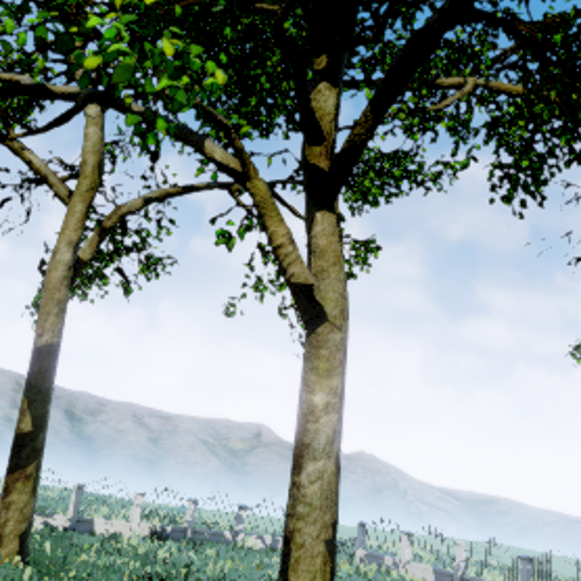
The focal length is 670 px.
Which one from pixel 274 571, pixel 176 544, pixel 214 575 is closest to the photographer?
pixel 214 575

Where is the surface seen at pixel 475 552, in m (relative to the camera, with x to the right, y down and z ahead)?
(18.74, 26.46, 72.15)

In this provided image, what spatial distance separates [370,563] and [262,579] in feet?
43.5

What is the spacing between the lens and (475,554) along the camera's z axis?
68758 mm

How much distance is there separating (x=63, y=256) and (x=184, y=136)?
42.6ft

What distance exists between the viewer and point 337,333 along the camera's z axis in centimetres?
943

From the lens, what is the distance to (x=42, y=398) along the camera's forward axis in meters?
21.3

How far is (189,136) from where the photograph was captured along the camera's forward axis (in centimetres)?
1067

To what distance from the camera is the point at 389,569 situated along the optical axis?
35.4m

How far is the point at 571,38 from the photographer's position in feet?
37.8

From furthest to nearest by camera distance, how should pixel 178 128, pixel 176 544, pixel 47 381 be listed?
pixel 176 544 > pixel 47 381 > pixel 178 128

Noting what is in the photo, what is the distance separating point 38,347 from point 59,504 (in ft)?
75.9

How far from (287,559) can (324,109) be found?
21.5 ft

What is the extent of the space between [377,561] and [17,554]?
2096 cm

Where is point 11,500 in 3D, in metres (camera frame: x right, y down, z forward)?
(-8.54, 6.26, 20.65)

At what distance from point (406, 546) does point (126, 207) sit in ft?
73.3

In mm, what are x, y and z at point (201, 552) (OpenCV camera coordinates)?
(-3808, 10759, 28860)

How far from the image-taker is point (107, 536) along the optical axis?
31106mm

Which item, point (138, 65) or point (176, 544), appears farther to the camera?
point (176, 544)

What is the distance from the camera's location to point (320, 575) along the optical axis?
27.3 feet

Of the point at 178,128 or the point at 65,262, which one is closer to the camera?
the point at 178,128

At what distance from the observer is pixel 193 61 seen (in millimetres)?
5045

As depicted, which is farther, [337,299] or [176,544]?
[176,544]
